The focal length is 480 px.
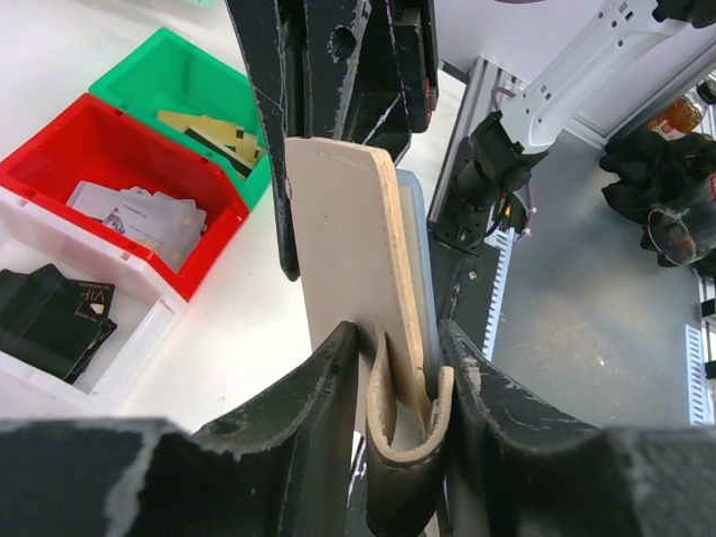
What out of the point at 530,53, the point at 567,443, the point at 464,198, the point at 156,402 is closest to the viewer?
the point at 567,443

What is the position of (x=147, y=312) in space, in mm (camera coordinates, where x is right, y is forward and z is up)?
(-200, 483, -42)

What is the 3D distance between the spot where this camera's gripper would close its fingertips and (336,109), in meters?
0.07

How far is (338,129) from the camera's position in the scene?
0.530ft

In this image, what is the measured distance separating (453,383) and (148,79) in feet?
1.81

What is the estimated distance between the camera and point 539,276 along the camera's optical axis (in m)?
0.68

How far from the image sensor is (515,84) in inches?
33.33

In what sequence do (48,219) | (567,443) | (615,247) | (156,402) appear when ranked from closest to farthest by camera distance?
(567,443), (48,219), (156,402), (615,247)

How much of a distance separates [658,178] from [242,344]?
2.339 ft

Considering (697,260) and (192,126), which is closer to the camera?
(192,126)

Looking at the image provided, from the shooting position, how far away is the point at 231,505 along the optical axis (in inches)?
1.93

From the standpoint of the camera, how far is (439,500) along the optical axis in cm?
10.5

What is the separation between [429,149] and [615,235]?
35.0 cm

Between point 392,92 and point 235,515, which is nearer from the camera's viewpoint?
point 235,515

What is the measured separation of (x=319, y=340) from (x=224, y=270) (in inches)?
15.12

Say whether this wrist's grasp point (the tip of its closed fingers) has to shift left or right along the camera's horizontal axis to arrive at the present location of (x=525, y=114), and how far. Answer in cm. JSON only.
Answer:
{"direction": "right", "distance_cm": 17.6}

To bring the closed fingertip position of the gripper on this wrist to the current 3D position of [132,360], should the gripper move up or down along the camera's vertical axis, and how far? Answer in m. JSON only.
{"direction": "down", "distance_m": 0.061}

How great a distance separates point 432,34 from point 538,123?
387 millimetres

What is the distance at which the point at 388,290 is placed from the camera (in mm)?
110

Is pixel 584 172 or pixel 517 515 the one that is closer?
pixel 517 515

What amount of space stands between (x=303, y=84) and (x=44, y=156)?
0.39 metres

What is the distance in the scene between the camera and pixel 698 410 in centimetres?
66.8

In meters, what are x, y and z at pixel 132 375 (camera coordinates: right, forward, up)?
(-0.197, 0.445, -0.094)

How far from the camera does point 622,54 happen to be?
17.29 inches

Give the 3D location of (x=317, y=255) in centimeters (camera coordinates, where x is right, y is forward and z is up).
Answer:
(-1.2, 15.1, 0.4)

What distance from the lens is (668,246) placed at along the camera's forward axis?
2.466 ft

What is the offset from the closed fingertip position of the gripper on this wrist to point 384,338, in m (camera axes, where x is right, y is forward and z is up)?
(-0.006, -0.029, 0.002)
